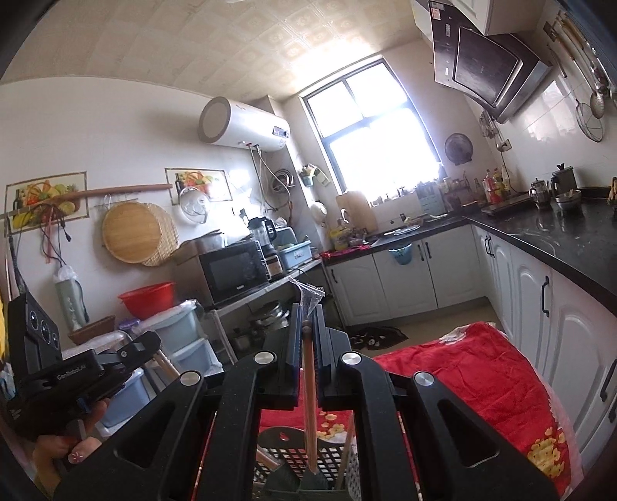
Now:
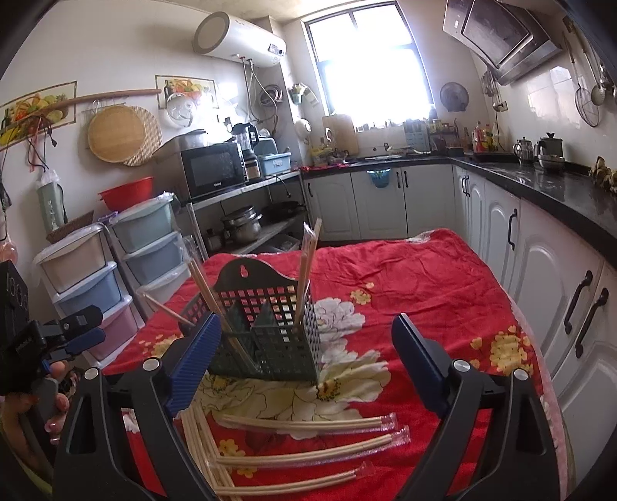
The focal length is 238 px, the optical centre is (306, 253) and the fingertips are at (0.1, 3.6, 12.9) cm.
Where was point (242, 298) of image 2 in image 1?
[285, 454]
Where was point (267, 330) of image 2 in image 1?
[313, 492]
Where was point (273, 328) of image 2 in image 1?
[319, 492]
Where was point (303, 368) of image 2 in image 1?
out of view
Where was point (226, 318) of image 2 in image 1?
[274, 476]
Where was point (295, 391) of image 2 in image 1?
out of view
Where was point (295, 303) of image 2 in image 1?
[338, 461]
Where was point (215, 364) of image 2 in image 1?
out of view
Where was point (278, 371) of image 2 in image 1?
out of view
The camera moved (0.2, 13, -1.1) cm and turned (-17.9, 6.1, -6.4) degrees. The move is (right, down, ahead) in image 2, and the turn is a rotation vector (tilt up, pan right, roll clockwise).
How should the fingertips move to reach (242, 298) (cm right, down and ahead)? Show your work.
Match in image 1: (285, 454)
Lens distortion: too large to triangulate
Depth: about 33.1 cm
Right of the camera: about -9.3 cm
Down from the camera: about 6.5 cm
Offset = (right, down, depth) - fingertips = (-9.3, 6.5, 33.1) - (0.1, 3.6, 12.9) = (-9.4, 2.9, 20.2) cm
Would the fingertips close on that exact spot? no
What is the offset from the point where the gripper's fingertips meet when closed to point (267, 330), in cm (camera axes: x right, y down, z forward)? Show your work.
Match in image 1: (313, 492)
Lens distortion: too large to triangulate
Depth: about 25.6 cm
Right of the camera: about -4.4 cm
Down from the camera: about 8.6 cm
Offset = (right, down, depth) - fingertips = (-4.4, 8.6, 25.6) - (0.1, 3.6, 12.9) = (-4.5, 5.0, 12.7) cm
Would the fingertips close on that exact spot? no
